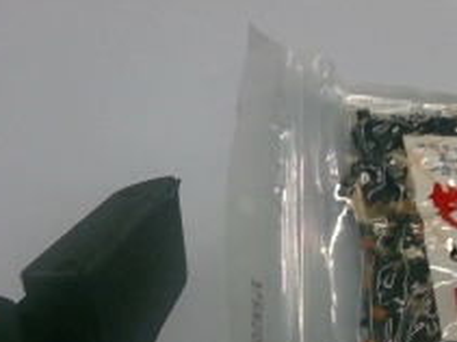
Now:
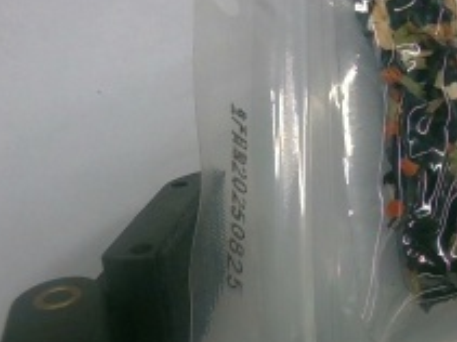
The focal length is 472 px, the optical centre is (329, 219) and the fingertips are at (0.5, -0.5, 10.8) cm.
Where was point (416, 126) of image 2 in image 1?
[384, 282]
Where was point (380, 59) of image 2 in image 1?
[358, 230]
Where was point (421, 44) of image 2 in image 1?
[387, 217]
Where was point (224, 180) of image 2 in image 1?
[246, 334]
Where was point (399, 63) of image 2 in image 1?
[372, 233]
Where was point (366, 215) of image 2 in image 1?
out of view
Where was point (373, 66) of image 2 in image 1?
[353, 235]
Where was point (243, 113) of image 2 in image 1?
[260, 284]
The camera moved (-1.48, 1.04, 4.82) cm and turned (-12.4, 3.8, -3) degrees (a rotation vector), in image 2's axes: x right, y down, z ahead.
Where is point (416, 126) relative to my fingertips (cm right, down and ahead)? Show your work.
In image 1: (384, 282)
Lens distortion: small
Without the rotation = (384, 282) rotated by (12.4, -3.8, 3) degrees = (351, 181)
Parallax in x = 351 - 416 = -65 px
Pixels from centre = 351 - 329 = 22 px
Depth = (focal length * move right - pixels from centre * move ahead) / parallax = (472 * (-1.48) - 22 * 4.82) / (-65) = (-698.56 - 106.04) / (-65) = -804.6 / (-65) = 12.4 cm
Right of the camera = (x - centre x) * depth / focal length = (416 - 329) * 12.4 / 472 = 2.3 cm
Down from the camera = (y - centre y) * depth / focal length = (126 - 219) * 12.4 / 472 = -2.4 cm
Offset = (right, down, depth) - fingertips = (2.3, -2.4, 12.4) - (0.5, -0.5, 10.8) = (1.8, -1.9, 1.6) cm
Between the fingers? no
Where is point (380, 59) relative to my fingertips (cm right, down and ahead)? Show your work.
In image 1: (358, 230)
Lens distortion: small
Without the rotation = (358, 230) rotated by (12.4, -3.8, 3) degrees = (329, 127)
Parallax in y = 127 - 59 = 68 px
Pixels from centre = 127 - 219 = -92 px
Depth = (focal length * move down - pixels from centre * move ahead) / parallax = (472 * 1.04 - (-92) * 4.82) / 68 = (490.88 - (-443.44)) / 68 = 934.32 / 68 = 13.7 cm
Right of the camera = (x - centre x) * depth / focal length = (380 - 329) * 13.7 / 472 = 1.5 cm
Down from the camera = (y - centre y) * depth / focal length = (59 - 219) * 13.7 / 472 = -4.6 cm
Offset = (right, down, depth) - fingertips = (1.5, -4.6, 13.7) - (0.5, -0.5, 10.8) = (1.0, -4.1, 2.9) cm
Between the fingers? no
